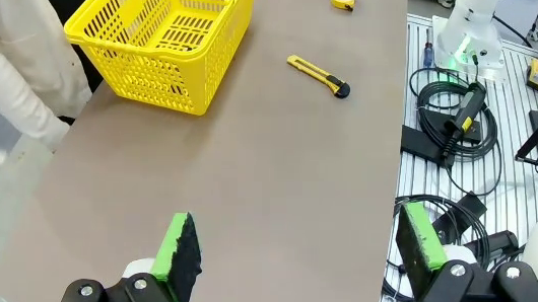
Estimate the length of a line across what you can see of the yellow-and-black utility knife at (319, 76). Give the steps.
Actual size ≈ 14.3 cm
Edge pixels: (289, 58), (349, 94)
Size in pixels = √((349 − 289)² + (94 − 58)²) = 70 px
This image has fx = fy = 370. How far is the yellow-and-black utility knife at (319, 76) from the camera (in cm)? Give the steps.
Distance = focal length × actual size / size in pixels = 370 × 14.3 / 70 = 75.6 cm
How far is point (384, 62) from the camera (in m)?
0.757
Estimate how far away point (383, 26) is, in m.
0.833
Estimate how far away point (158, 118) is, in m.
0.643
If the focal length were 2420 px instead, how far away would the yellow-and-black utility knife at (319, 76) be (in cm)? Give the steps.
Distance = focal length × actual size / size in pixels = 2420 × 14.3 / 70 = 494.4 cm
